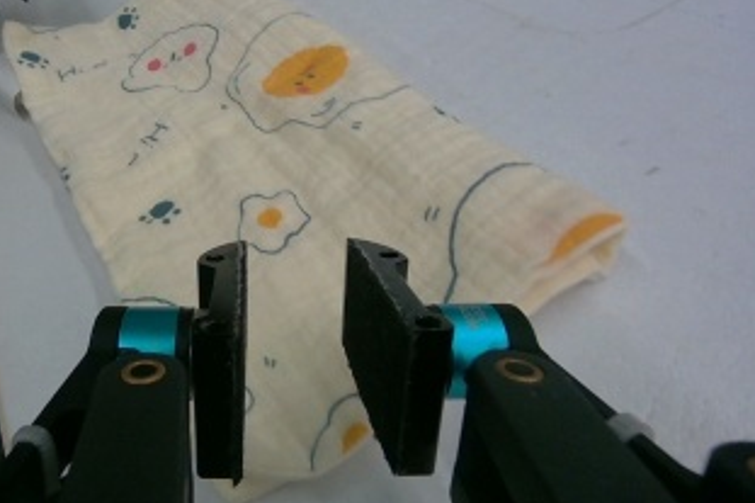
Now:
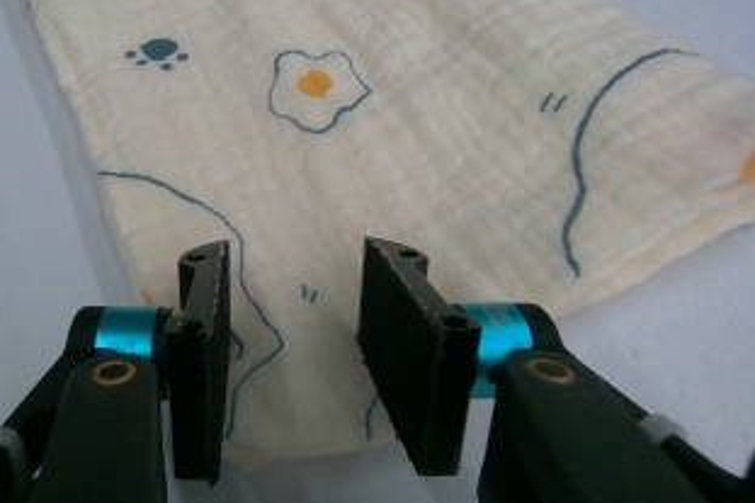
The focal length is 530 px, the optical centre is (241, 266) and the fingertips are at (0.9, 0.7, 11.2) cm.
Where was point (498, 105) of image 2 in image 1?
[397, 219]
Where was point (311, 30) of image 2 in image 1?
[266, 176]
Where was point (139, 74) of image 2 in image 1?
[148, 230]
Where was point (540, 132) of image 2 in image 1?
[426, 236]
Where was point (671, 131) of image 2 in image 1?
[508, 226]
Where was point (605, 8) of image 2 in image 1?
[465, 136]
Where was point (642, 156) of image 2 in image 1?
[489, 247]
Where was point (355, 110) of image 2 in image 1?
[300, 234]
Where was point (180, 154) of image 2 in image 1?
[177, 281]
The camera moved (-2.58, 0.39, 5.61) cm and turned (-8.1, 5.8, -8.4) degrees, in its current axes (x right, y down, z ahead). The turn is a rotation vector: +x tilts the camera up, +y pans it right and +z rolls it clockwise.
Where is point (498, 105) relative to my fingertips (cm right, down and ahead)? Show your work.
Match in image 1: (397, 219)
Lens distortion: small
Corrected for the turn = (397, 219) rotated by (8.1, -5.8, 8.4) degrees = (353, 164)
Disparity in x = 353 − 498 = -145 px
Pixels from centre = 353 − 241 = 112 px
Depth = (focal length × move right − pixels from centre × move ahead) / disparity = (530 × (-2.58) − 112 × 5.61) / (-145) = (-1367.4 − 628.32) / (-145) = -1995.72 / (-145) = 13.8 cm
Right of the camera = (x − centre x) × depth / focal length = (498 − 241) × 13.8 / 530 = 6.7 cm
Down from the camera = (y − centre y) × depth / focal length = (105 − 266) × 13.8 / 530 = -4.2 cm
From the fingertips = (right, down, depth) − fingertips = (6.7, -4.2, 13.8) − (0.9, 0.7, 11.2) = (5.8, -4.9, 2.6) cm
Would the fingertips close on that exact spot? no
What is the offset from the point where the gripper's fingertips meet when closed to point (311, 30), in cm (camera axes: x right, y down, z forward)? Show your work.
Match in image 1: (266, 176)
Lens distortion: small
Corrected for the turn = (266, 176) rotated by (8.1, -5.8, 8.4) degrees = (231, 98)
Disparity in x = 231 − 311 = -80 px
Pixels from centre = 231 − 241 = -10 px
Depth = (focal length × move right − pixels from centre × move ahead) / disparity = (530 × (-2.58) − (-10) × 5.61) / (-80) = (-1367.4 − (-56.1)) / (-80) = -1311.3 / (-80) = 16.4 cm
Right of the camera = (x − centre x) × depth / focal length = (311 − 241) × 16.4 / 530 = 2.2 cm
Down from the camera = (y − centre y) × depth / focal length = (30 − 266) × 16.4 / 530 = -7.3 cm
From the fingertips = (right, down, depth) − fingertips = (2.2, -7.3, 16.4) − (0.9, 0.7, 11.2) = (1.3, -8.0, 5.2) cm
Would the fingertips close on that exact spot? no
